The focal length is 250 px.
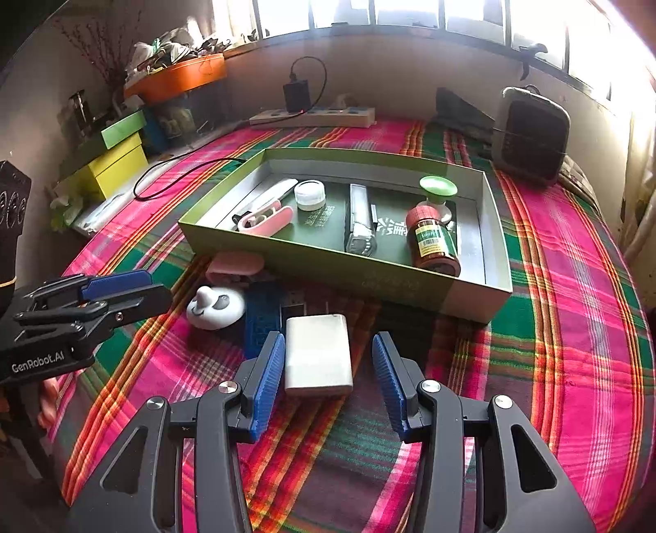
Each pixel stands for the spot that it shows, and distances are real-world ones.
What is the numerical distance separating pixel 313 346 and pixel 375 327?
1.71 inches

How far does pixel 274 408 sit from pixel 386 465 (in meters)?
0.07

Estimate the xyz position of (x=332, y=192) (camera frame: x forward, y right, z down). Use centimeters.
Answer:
(24.1, 0.6, -8.2)

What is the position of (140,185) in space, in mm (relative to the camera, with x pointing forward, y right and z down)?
(361, -353, -171)

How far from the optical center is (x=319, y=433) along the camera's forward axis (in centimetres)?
10.9

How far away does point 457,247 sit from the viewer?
18.1 cm

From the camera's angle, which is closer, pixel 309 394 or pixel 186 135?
pixel 309 394

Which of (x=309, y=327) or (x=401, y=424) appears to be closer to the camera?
(x=401, y=424)

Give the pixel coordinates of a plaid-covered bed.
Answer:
(574,328)

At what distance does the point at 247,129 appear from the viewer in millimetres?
469

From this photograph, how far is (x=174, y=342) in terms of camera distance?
14.8 cm

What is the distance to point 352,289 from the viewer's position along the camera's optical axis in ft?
0.52

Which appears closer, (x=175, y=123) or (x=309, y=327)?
(x=309, y=327)

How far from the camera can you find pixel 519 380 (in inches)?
4.29

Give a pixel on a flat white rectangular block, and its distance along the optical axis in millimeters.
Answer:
[319,356], 118 millimeters

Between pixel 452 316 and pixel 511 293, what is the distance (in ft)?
0.14

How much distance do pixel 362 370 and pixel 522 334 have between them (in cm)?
11.2

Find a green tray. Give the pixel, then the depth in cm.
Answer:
[328, 254], 14.1 cm

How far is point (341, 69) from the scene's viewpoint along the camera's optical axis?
1.330 ft

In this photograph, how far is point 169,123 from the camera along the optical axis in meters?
0.45
